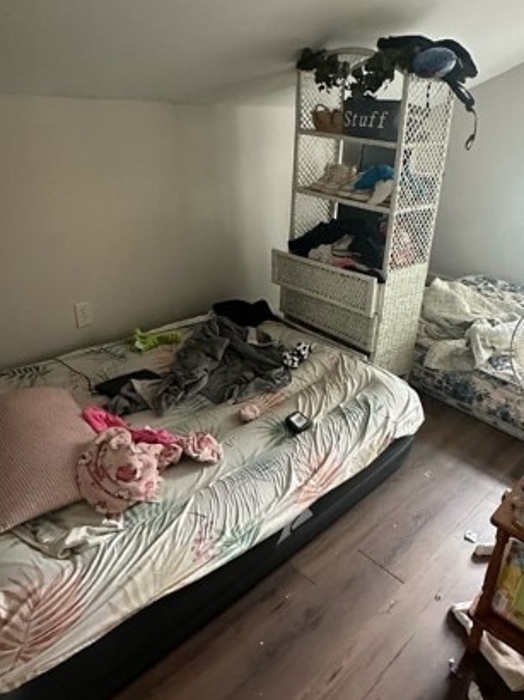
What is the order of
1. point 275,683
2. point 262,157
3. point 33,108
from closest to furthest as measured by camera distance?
point 275,683 < point 33,108 < point 262,157

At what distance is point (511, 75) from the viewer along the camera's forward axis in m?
3.42

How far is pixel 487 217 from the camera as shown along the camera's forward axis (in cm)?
380

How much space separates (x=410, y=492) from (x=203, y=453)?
1.01 m

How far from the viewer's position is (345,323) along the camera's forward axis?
2.69 metres

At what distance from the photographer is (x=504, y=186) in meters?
3.66

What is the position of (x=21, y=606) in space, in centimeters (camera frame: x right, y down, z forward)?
(-56, 58, 128)

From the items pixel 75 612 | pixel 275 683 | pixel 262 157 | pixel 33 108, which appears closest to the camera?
pixel 75 612

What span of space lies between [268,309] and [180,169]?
0.89m

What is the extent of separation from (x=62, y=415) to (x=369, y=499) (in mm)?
1276

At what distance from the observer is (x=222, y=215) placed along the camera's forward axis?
2.97 metres

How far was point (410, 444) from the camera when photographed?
2336mm

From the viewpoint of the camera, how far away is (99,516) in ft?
5.10

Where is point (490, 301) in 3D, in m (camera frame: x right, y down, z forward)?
(1.48, -0.34, 3.38)

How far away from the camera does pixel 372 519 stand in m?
2.16

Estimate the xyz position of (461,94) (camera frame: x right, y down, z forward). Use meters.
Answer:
(0.86, -1.12, 2.17)

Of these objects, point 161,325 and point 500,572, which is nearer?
point 500,572

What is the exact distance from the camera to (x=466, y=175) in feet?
12.5

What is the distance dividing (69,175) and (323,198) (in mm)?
1278

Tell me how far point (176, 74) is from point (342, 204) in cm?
107

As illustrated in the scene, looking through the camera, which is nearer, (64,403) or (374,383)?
(64,403)

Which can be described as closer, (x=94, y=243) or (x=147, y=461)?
(x=147, y=461)

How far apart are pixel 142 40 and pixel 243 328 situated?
1341mm
